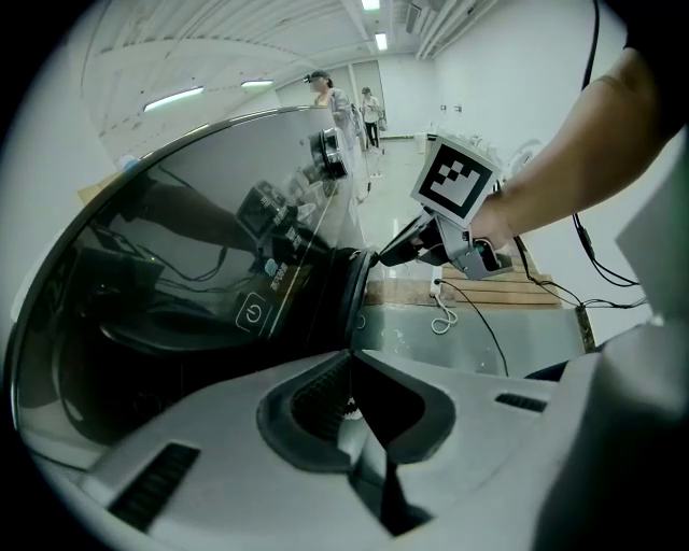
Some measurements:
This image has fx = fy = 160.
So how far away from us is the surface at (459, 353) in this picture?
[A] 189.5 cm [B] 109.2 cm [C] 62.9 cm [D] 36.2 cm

C

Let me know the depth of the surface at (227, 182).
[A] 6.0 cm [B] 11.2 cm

A

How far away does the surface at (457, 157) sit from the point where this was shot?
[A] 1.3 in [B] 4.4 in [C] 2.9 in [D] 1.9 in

B

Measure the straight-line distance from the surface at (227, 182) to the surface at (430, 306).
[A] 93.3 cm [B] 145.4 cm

A

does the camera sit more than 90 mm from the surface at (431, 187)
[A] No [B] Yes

B

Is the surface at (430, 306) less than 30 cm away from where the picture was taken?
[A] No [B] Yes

A

